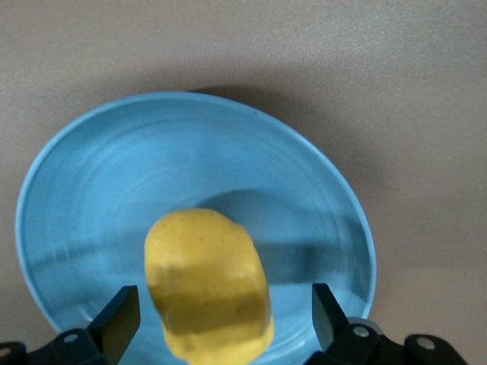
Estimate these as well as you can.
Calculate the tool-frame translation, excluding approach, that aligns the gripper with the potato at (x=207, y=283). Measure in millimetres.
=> Approximately 7 mm to the left and 19 mm up.
